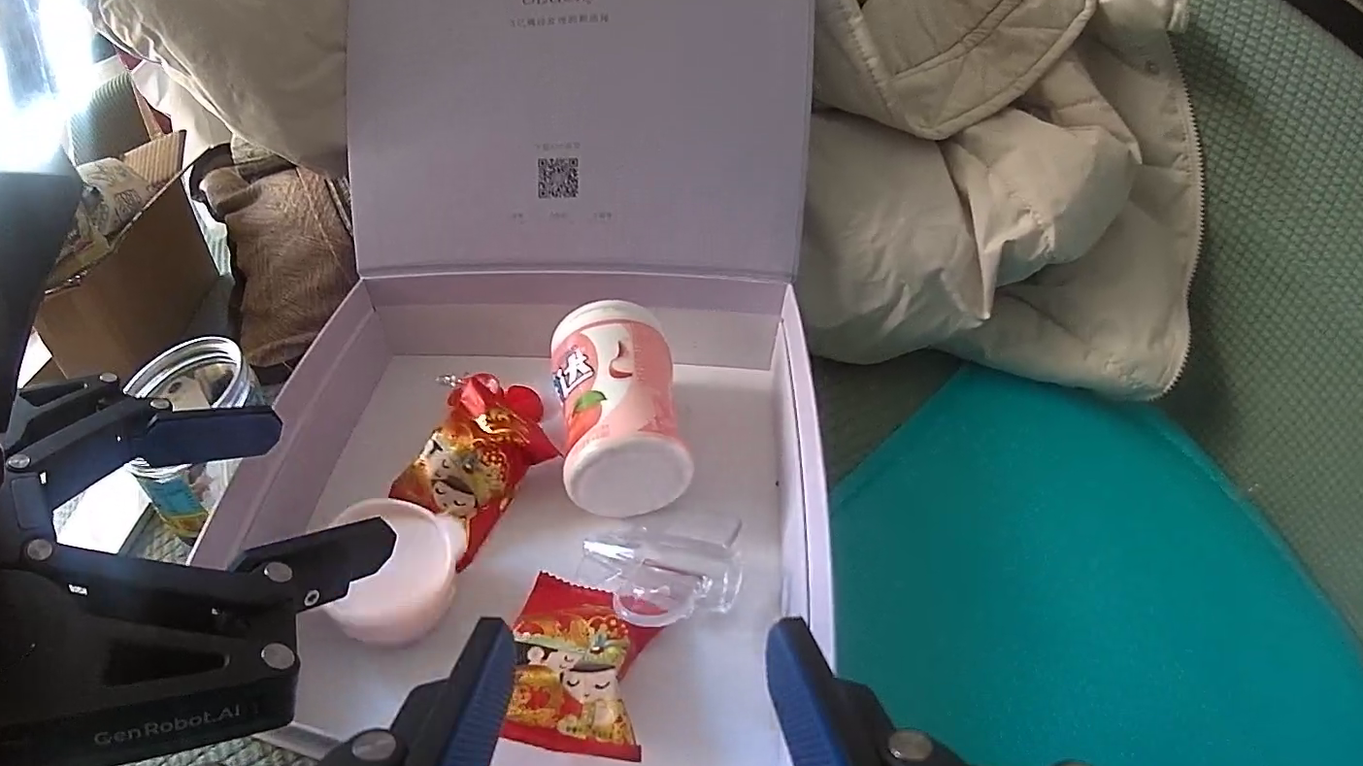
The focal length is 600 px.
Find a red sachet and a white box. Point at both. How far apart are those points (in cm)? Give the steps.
Red sachet: pixel (485, 445), depth ≈ 23.3 cm
White box: pixel (690, 138), depth ≈ 23.1 cm
Difference in the image plane ≈ 15.9 cm
Depth difference = 23.3 − 23.1 = 0.2 cm
Total distance = √(difference in the image plane² + depth difference²) = √(15.9² + 0.2²) = 15.9 cm
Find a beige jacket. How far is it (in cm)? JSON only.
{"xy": [1003, 182], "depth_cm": 23.1}
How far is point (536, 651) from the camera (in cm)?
19.0
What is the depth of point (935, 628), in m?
0.214
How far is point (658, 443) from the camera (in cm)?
21.1
